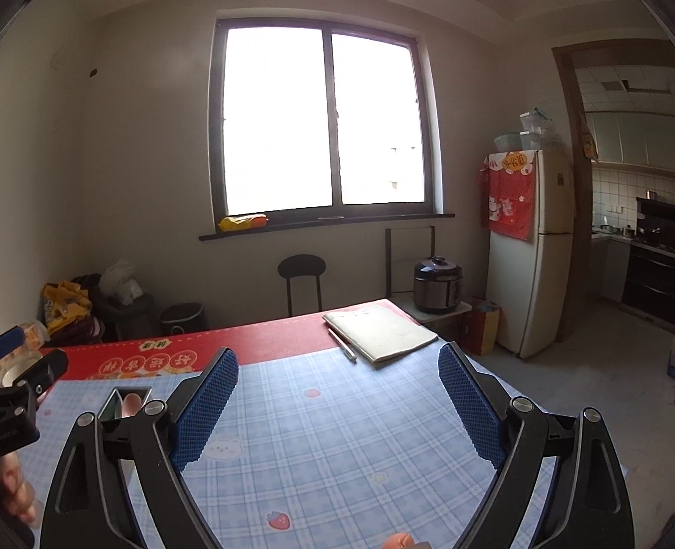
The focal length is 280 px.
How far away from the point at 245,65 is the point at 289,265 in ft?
4.102

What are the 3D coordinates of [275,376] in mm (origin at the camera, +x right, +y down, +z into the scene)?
(-122, 199, 507)

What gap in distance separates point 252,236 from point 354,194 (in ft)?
2.257

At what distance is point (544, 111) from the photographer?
1.182 meters

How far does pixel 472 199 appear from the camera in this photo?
1.754 meters

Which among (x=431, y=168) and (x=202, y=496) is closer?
(x=202, y=496)

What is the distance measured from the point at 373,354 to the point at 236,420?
11.57 inches

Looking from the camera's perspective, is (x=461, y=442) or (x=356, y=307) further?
(x=356, y=307)

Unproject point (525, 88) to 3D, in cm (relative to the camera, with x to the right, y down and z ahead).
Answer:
(160.3, -159.0, 152.6)

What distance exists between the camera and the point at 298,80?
1361mm

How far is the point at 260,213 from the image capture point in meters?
1.470

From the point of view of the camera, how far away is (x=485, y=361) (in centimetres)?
161.4

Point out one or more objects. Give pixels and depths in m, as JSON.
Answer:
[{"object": "red fridge cover", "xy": [510, 195], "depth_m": 1.461}]

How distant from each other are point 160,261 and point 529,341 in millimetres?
2256

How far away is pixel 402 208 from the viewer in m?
1.743

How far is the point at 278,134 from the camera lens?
1.420 m

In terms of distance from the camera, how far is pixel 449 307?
1.385 meters

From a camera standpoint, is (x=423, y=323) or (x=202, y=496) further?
(x=423, y=323)
